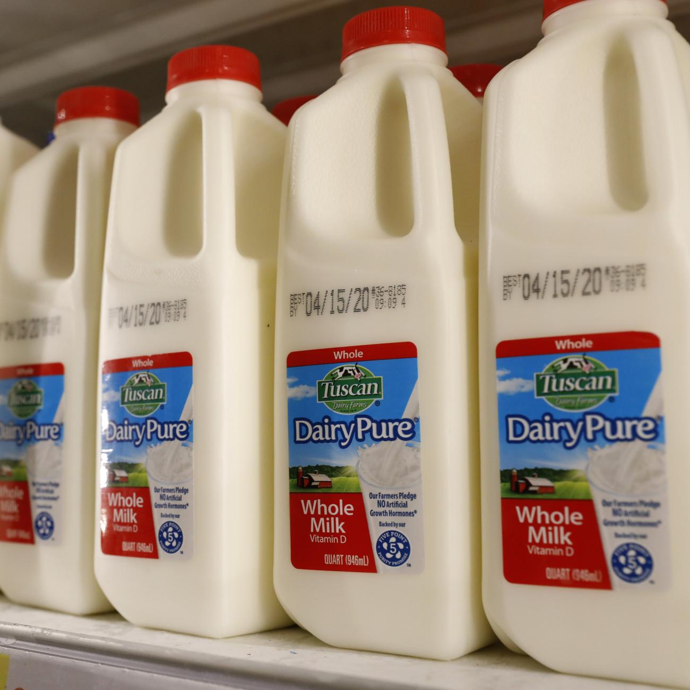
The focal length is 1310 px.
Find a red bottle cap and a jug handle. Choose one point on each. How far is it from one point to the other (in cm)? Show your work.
Red bottle cap: pixel (393, 29), depth ~ 50.9 cm
Jug handle: pixel (428, 154), depth ~ 47.6 cm
Offset across the image ~ 5.5 cm
Depth offset = 50.9 - 47.6 = 3.3 cm
Total distance = sqrt(offset across the image**2 + depth offset**2) = sqrt(5.5**2 + 3.3**2) = 6.4 cm
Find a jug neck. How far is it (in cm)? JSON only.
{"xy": [394, 55], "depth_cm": 50.8}
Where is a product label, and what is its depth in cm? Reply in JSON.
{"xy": [583, 462], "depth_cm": 43.9}
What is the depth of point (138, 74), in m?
0.66
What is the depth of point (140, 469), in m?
0.52
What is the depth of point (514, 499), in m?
0.45
